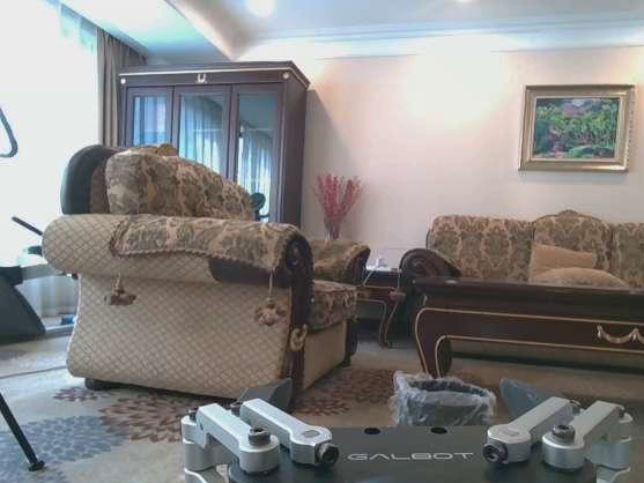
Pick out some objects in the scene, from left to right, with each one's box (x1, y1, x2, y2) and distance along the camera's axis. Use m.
black exercise machine: [0, 393, 45, 471], 1.096 m
black exercise machine: [0, 216, 73, 342], 2.466 m
patterned sofa: [43, 146, 369, 397], 1.587 m
beige curtain: [97, 29, 146, 147], 3.788 m
dark wooden cabinet: [119, 62, 309, 225], 3.587 m
red flower bouquet: [313, 173, 362, 240], 3.658 m
wooden side table: [357, 267, 406, 348], 2.942 m
trash can: [390, 372, 496, 426], 0.988 m
framed painting: [519, 84, 635, 171], 3.461 m
beige pillow: [530, 243, 597, 281], 3.135 m
beige pillow: [532, 268, 629, 288], 2.552 m

